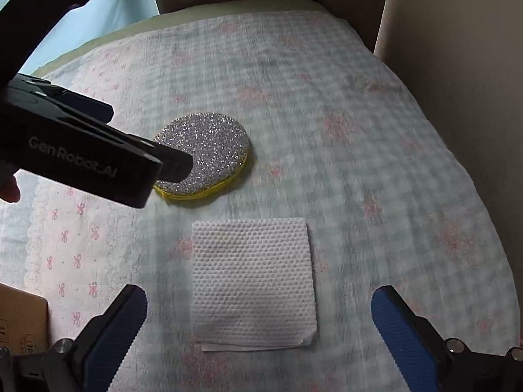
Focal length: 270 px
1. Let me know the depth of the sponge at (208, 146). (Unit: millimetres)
Approx. 254 millimetres
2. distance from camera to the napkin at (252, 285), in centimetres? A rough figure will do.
Approx. 21 centimetres
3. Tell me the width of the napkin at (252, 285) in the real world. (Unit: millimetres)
Approx. 99 millimetres
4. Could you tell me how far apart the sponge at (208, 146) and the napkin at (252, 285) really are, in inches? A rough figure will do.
Approx. 5 inches
